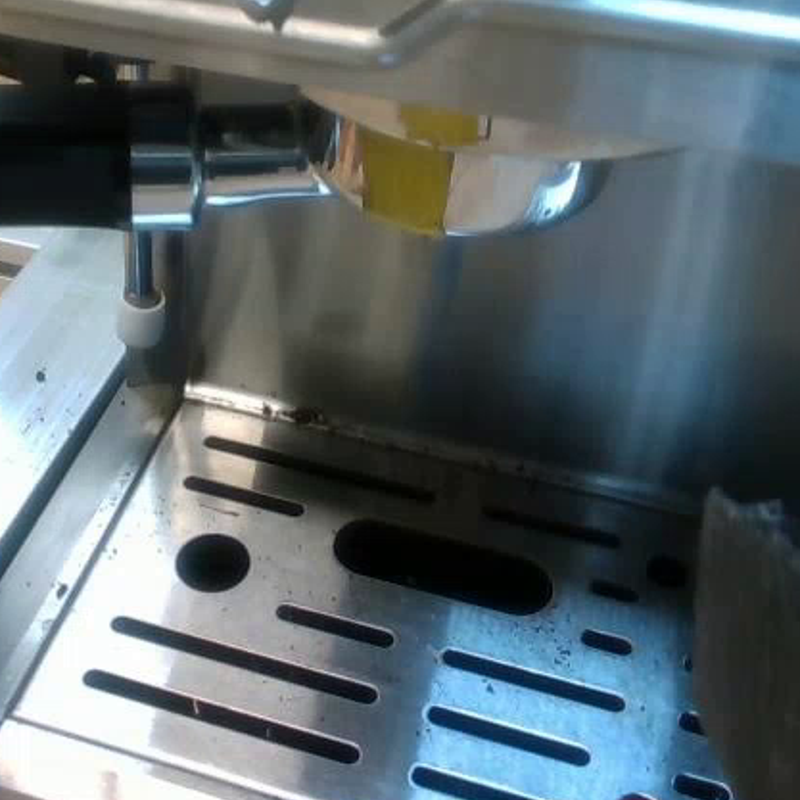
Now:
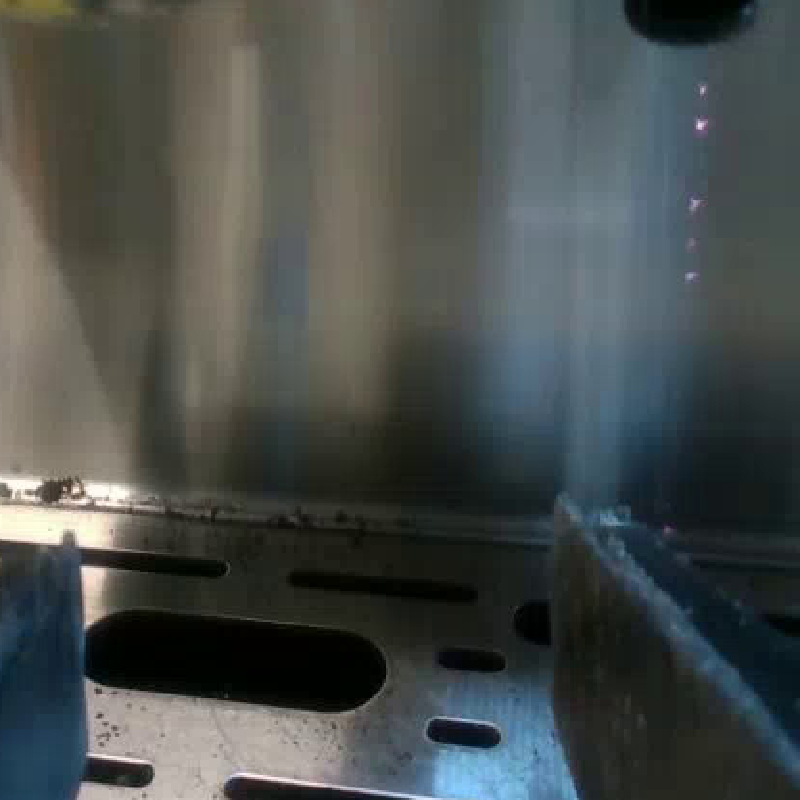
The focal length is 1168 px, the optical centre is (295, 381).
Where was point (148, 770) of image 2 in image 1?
[389, 636]
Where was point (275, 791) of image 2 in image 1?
[478, 663]
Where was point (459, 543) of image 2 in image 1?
[607, 501]
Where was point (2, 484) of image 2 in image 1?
[264, 405]
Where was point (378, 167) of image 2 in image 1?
[607, 240]
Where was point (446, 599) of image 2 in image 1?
[595, 543]
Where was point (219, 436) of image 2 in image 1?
[438, 398]
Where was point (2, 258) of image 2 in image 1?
[307, 255]
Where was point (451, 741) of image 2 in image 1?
[597, 646]
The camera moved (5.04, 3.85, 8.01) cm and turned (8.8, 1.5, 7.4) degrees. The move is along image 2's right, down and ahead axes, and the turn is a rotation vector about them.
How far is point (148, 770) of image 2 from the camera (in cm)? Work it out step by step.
Match in image 1: (389, 636)
Lens distortion: small
Without the rotation = (389, 636) rotated by (-8.8, -1.5, -7.4) degrees = (407, 818)
Shift in x = 407 − 148 = 259 px
Pixels from centre = 407 − 295 = 112 px
Depth = (focal length × move right − pixels from centre × move ahead) / shift = (1168 × 5.04 − 112 × 8.01) / 259 = (5886.72 − 897.12) / 259 = 4989.6 / 259 = 19.3 cm
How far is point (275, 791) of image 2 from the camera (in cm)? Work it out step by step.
Match in image 1: (478, 663)
Lens distortion: small
Without the rotation = (478, 663) rotated by (-8.8, -1.5, -7.4) degrees = (503, 834)
Shift in x = 503 − 275 = 228 px
Pixels from centre = 503 − 295 = 208 px
Depth = (focal length × move right − pixels from centre × move ahead) / shift = (1168 × 5.04 − 208 × 8.01) / 228 = (5886.72 − 1666.08) / 228 = 4220.64 / 228 = 18.5 cm
